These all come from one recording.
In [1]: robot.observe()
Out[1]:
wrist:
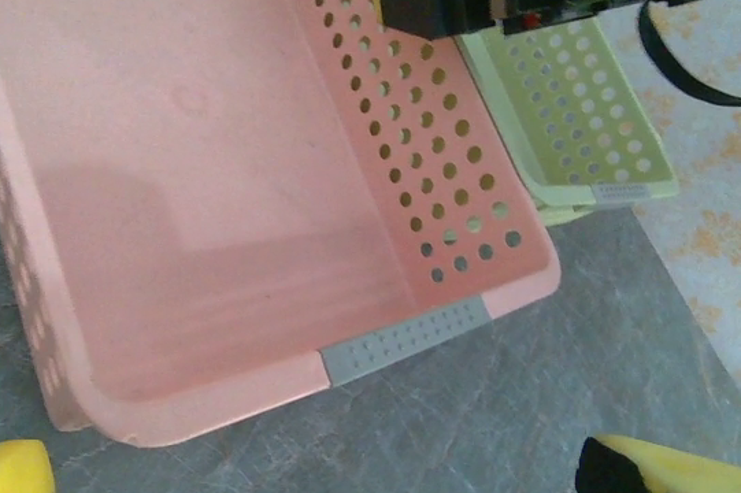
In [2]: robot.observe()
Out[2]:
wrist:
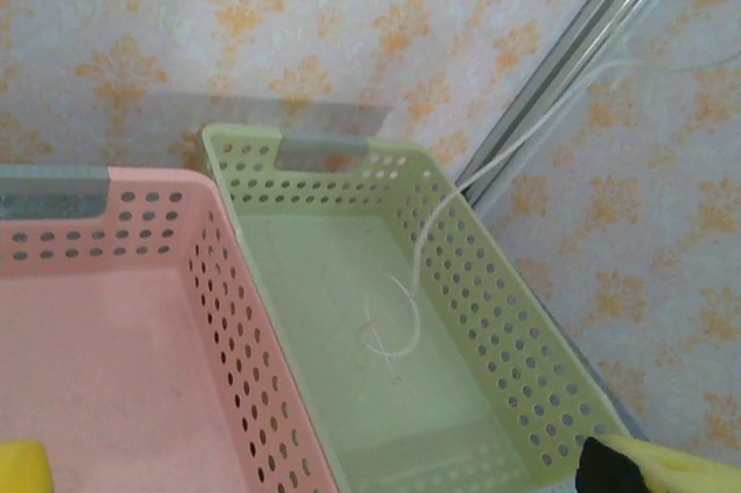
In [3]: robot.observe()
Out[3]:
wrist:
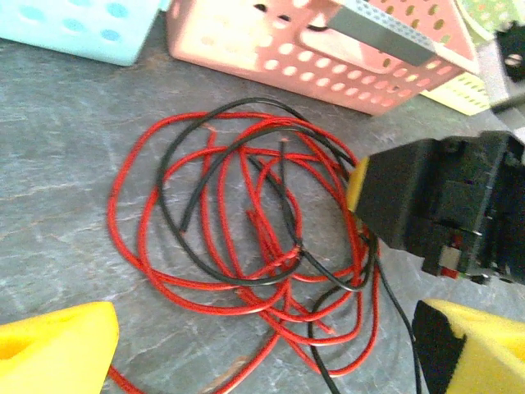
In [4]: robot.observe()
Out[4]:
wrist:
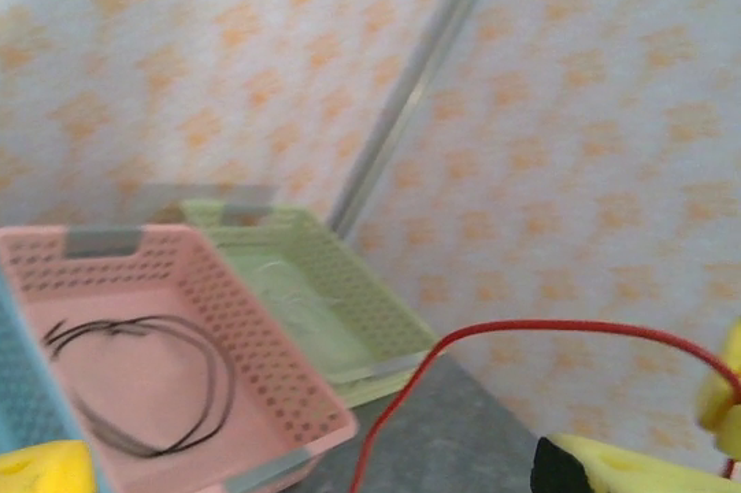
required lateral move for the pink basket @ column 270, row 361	left
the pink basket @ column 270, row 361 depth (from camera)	51.7 centimeters
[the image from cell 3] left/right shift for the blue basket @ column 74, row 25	left 8.1 centimeters
